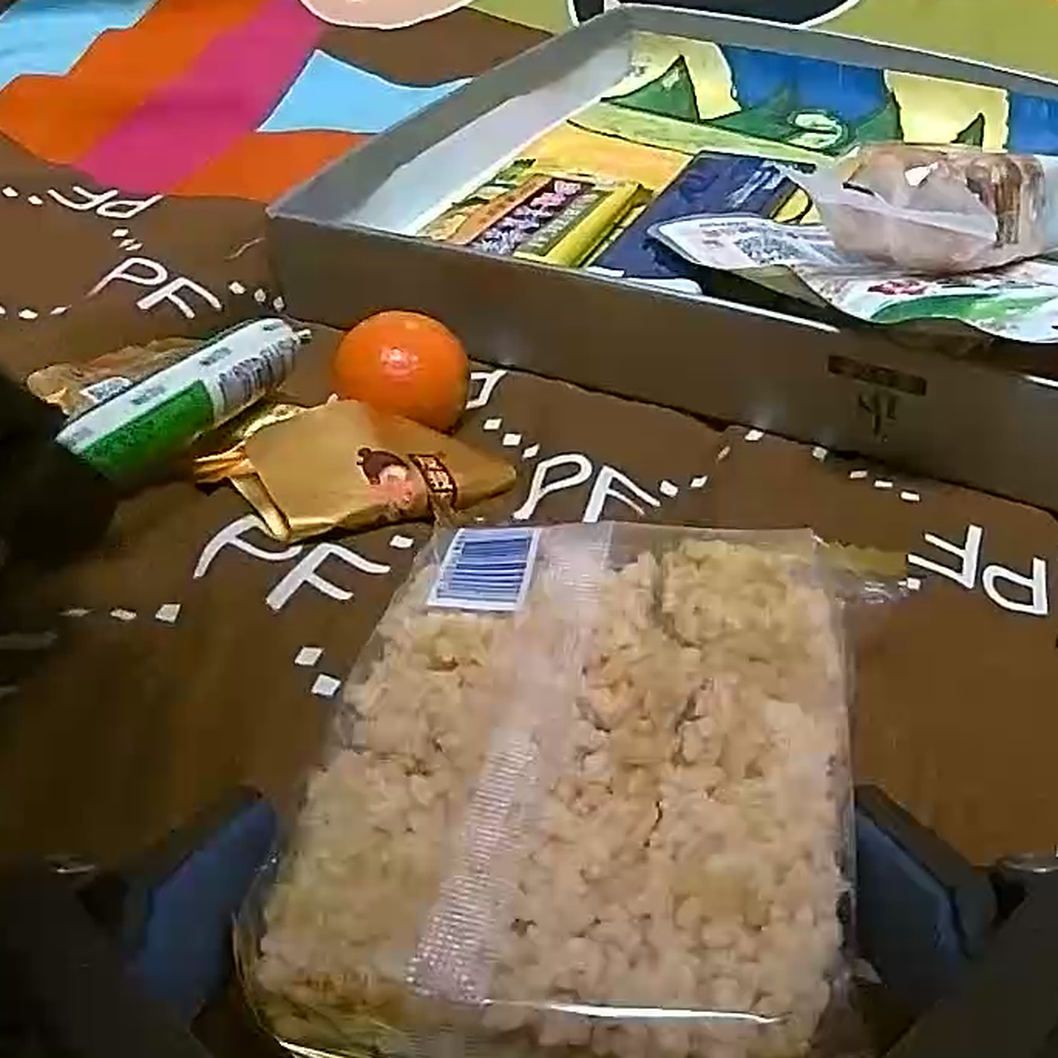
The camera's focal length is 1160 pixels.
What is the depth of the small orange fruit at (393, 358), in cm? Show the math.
True size ≈ 3.4 cm
Opposite edges: (341, 340), (467, 385)
Apparent size = √((467 - 341)² + (385 - 340)²) = 134 px
Depth = focal length × true size / apparent size = 1160 × 3.4 / 134 = 29.4 cm
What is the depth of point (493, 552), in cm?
17.1
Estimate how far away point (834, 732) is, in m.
0.139
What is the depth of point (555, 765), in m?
0.137
